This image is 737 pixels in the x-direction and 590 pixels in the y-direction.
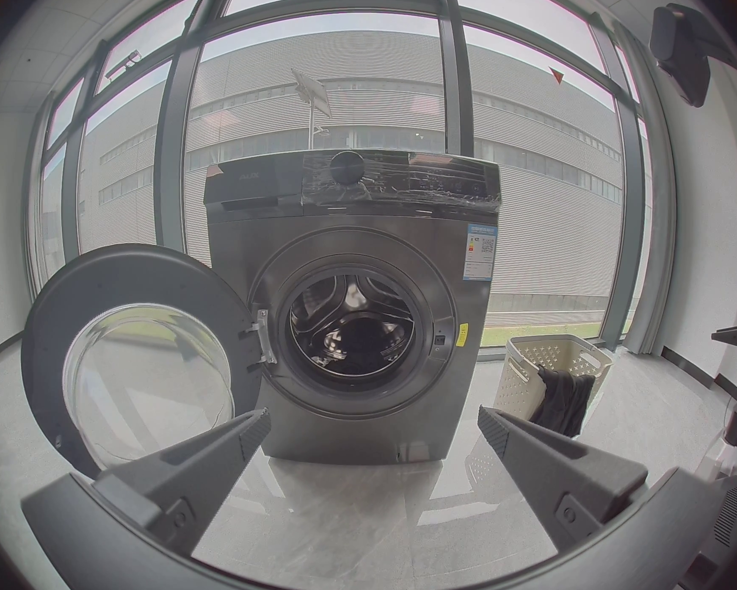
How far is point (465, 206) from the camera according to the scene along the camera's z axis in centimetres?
37.1

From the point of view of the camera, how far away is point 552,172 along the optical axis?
90.8 cm

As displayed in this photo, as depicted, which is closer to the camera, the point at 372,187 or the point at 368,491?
the point at 372,187

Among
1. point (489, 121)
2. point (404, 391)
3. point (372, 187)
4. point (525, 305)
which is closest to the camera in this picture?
point (372, 187)

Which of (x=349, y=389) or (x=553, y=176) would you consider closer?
(x=349, y=389)

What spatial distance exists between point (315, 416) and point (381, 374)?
0.202 metres

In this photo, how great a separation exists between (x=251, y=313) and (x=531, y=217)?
133.6 centimetres

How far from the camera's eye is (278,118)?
0.864 metres

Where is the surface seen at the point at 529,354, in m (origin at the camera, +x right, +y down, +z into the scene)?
(0.630, 0.230, 0.723)

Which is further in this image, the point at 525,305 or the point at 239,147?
the point at 525,305

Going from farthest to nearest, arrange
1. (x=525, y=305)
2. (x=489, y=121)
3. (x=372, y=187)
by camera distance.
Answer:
(x=525, y=305) → (x=489, y=121) → (x=372, y=187)

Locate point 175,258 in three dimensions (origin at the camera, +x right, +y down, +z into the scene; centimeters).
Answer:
(-29.9, -5.8, 27.1)

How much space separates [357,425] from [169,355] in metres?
0.454

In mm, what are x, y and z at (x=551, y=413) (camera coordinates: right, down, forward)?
(505, 321, 445)

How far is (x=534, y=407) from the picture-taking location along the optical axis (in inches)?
20.09

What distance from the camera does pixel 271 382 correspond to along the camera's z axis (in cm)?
48.6

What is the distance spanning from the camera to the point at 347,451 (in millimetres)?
552

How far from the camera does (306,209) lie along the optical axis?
1.225 feet

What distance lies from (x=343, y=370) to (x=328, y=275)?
0.901 ft

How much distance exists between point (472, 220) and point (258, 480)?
0.891 meters

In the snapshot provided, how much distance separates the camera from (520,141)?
86.0cm

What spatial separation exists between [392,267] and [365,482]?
2.053 feet

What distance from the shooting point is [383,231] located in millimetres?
387
